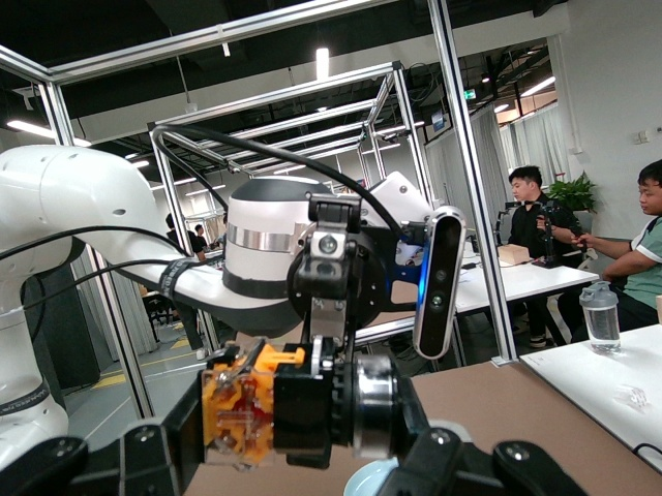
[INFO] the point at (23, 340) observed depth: 56.5 cm
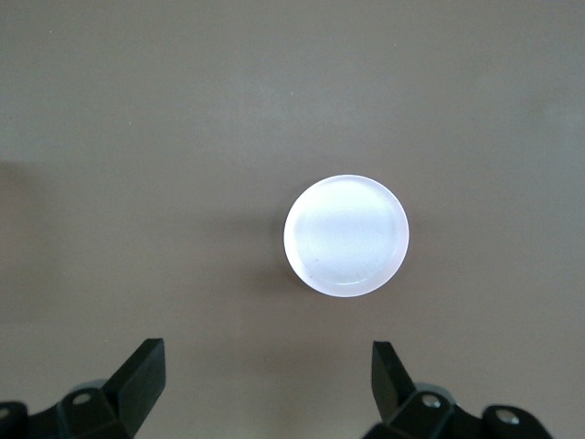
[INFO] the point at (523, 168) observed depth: 52.6 cm
